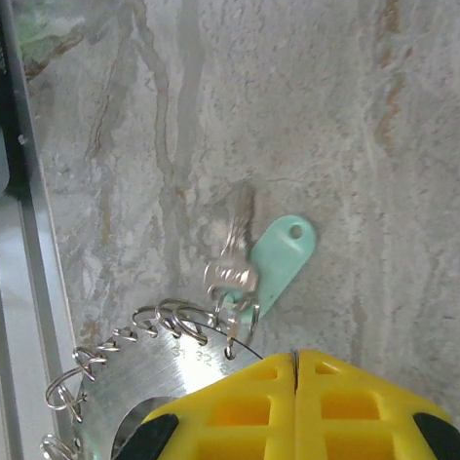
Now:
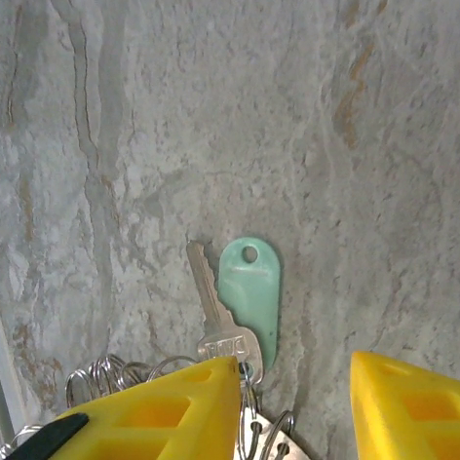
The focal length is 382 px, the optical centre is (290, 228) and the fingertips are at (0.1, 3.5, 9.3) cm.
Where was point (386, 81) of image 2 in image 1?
[416, 105]
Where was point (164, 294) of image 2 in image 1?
[227, 285]
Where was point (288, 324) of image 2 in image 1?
[341, 303]
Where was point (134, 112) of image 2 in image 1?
[207, 135]
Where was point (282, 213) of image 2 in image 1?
[333, 210]
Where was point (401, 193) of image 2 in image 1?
[433, 188]
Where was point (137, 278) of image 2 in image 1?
[203, 272]
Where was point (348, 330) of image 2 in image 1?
[395, 305]
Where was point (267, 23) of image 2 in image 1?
[319, 67]
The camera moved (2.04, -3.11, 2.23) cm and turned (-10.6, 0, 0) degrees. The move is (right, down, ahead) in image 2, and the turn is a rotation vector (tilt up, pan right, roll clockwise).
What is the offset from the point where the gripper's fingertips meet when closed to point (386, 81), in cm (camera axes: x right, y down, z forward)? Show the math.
Match in image 1: (416, 105)
Lens distortion: small
Corrected for the turn = (416, 105) rotated by (10.6, 0, 0) degrees = (426, 21)
Shift in y = 21 - 81 = -60 px
Pixels from centre = 21 - 228 = -207 px
Depth = (focal length * move down - pixels from centre * move ahead) / shift = (382 * (-3.11) - (-207) * 2.23) / (-60) = (-1188.02 - (-461.61)) / (-60) = -726.41 / (-60) = 12.1 cm
Right of the camera = (x - centre x) * depth / focal length = (386 - 290) * 12.1 / 382 = 3.0 cm
Down from the camera = (y - centre y) * depth / focal length = (81 - 228) * 12.1 / 382 = -4.7 cm
From the fingertips = (right, down, depth) - fingertips = (3.0, -4.7, 12.1) - (0.1, 3.5, 9.3) = (2.9, -8.2, 2.8) cm
Between the fingers? no
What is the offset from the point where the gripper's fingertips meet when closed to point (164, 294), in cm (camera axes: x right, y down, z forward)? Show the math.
Match in image 1: (227, 285)
Lens distortion: small
Corrected for the turn = (227, 285) rotated by (10.6, 0, 0) degrees = (228, 214)
Shift in y = 214 - 294 = -80 px
Pixels from centre = 214 - 228 = -14 px
Depth = (focal length * move down - pixels from centre * move ahead) / shift = (382 * (-3.11) - (-14) * 2.23) / (-80) = (-1188.02 - (-31.22)) / (-80) = -1156.8 / (-80) = 14.5 cm
Right of the camera = (x - centre x) * depth / focal length = (164 - 290) * 14.5 / 382 = -4.8 cm
Down from the camera = (y - centre y) * depth / focal length = (294 - 228) * 14.5 / 382 = 2.5 cm
From the fingertips = (right, down, depth) - fingertips = (-4.8, 2.5, 14.5) - (0.1, 3.5, 9.3) = (-4.9, -1.0, 5.2) cm
Between the fingers? no
